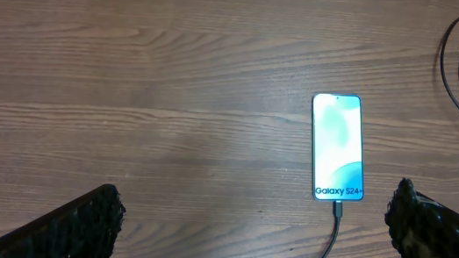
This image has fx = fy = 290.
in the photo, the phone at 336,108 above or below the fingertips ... above
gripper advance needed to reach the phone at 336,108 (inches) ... 12.6
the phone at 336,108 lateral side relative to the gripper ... right
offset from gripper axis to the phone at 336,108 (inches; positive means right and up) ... 4.6, -5.2
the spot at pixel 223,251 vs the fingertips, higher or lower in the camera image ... lower
